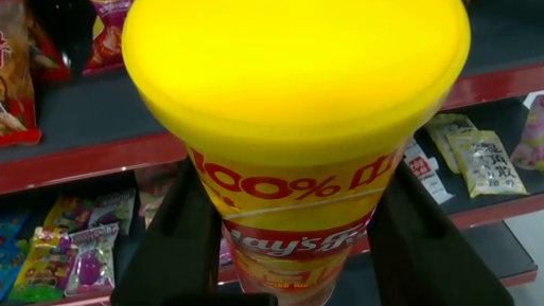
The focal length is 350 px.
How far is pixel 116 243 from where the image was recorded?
0.774 meters

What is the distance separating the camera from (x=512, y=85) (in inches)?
18.57

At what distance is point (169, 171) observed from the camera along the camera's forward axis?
2.875 feet

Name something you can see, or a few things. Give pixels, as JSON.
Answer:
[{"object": "yellow chip can", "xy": [296, 97]}]

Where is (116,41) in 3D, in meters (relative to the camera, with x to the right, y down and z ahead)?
(-0.229, -0.164, 0.498)

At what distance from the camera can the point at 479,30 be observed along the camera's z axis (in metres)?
0.528

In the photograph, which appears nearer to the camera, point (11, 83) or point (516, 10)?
point (11, 83)

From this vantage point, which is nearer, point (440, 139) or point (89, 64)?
point (89, 64)

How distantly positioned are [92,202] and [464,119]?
1.008 meters

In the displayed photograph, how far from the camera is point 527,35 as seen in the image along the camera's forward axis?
19.90 inches

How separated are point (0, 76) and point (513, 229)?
1591mm

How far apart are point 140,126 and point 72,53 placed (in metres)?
0.245

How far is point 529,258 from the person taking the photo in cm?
113.6

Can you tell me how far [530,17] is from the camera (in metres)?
0.545

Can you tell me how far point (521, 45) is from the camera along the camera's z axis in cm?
48.9

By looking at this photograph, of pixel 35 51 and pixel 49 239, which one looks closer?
pixel 35 51

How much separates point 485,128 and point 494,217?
9.68 inches

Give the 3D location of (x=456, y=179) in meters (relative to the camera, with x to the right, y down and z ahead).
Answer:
(0.450, 0.065, 0.845)
